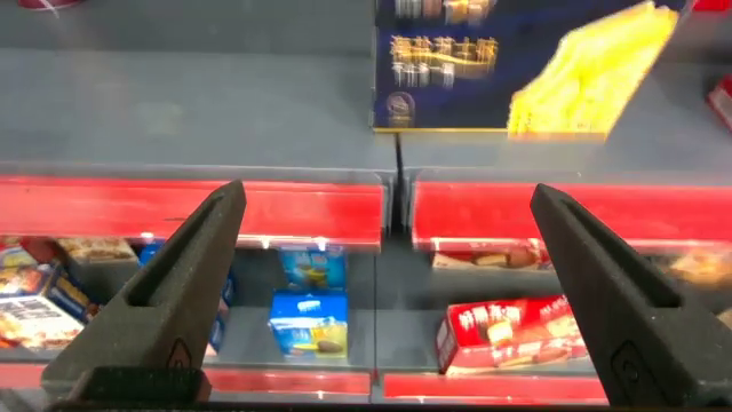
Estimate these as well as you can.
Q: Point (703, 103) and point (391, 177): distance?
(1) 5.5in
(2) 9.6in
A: (2)
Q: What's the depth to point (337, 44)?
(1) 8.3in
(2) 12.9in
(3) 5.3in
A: (2)
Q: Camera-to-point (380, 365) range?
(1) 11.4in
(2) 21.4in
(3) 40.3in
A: (2)
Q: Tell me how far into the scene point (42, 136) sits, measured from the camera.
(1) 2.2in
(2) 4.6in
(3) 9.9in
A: (3)
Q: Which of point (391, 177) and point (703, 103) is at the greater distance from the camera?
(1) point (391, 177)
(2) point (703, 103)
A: (2)
